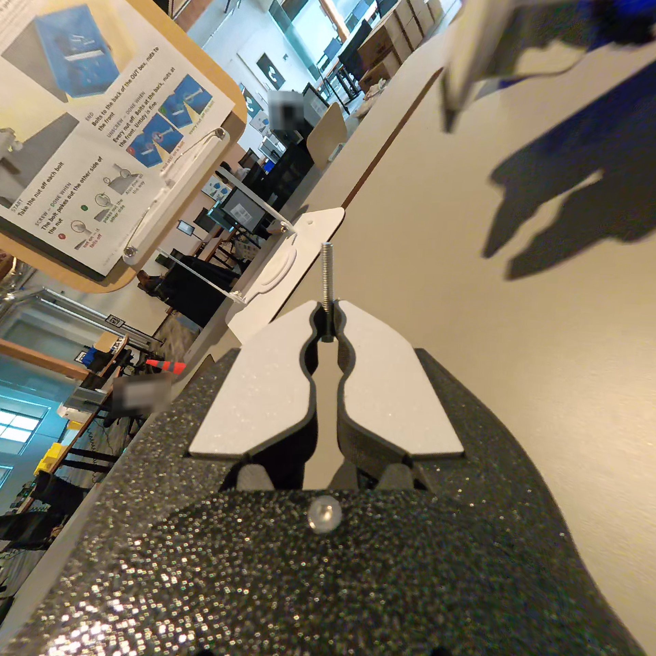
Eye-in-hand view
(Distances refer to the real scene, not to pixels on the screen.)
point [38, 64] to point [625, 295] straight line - 55.1cm
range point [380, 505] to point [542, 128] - 27.9cm
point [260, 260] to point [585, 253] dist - 219.0cm
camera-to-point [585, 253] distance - 13.8cm
